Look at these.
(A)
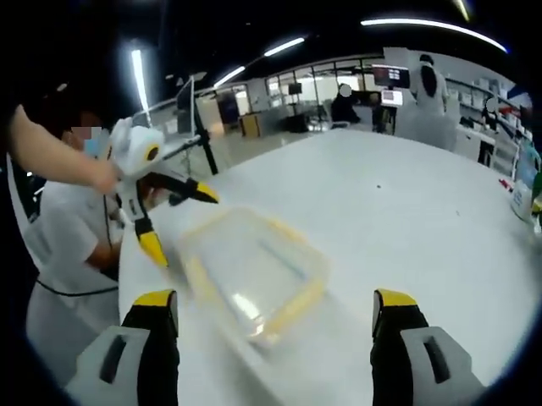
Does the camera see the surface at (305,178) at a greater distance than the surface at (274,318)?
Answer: Yes
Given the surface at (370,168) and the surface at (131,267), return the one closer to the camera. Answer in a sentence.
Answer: The surface at (131,267) is nearer the lens.
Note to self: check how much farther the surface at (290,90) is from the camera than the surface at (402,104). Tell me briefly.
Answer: Around 214.5 centimeters, I think.
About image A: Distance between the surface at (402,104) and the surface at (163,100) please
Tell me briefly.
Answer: Best guess: 596.9 centimeters.
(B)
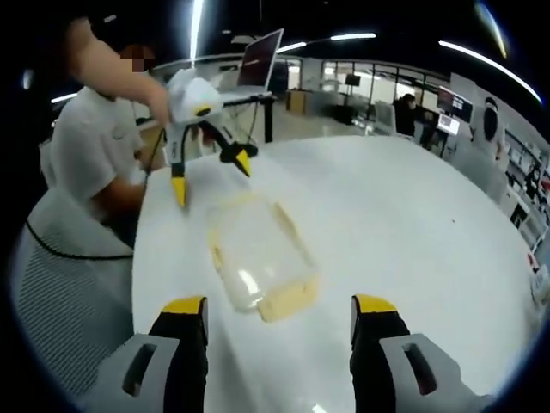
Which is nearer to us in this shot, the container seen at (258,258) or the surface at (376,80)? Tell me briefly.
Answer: Should be the container seen at (258,258).
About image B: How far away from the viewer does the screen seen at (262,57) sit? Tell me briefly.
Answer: 45.4 centimeters from the camera.
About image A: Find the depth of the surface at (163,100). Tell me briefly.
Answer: Estimated at 389.4 centimeters.
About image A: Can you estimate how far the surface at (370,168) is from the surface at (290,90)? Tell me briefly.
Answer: roughly 488.5 centimeters
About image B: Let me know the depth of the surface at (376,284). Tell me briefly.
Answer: Looks like 18.7 centimeters.
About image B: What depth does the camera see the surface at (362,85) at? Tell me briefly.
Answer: Estimated at 378.1 centimeters.
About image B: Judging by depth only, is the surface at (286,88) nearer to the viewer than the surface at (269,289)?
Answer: No
